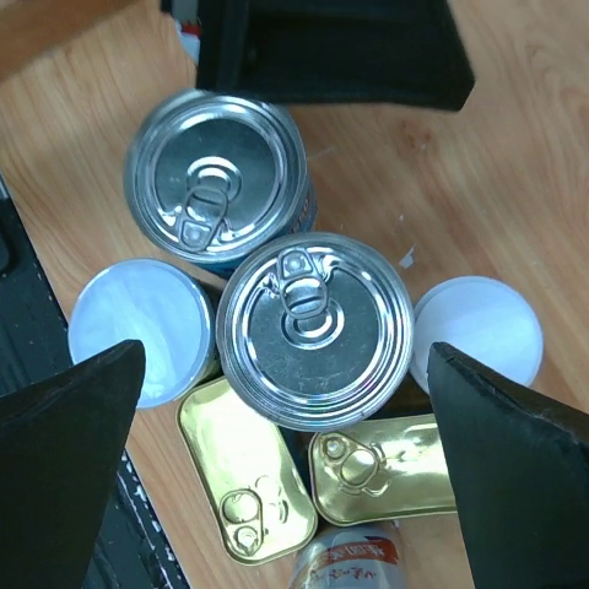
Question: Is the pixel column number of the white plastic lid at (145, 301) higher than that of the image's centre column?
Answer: no

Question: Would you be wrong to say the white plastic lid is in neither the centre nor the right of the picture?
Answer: no

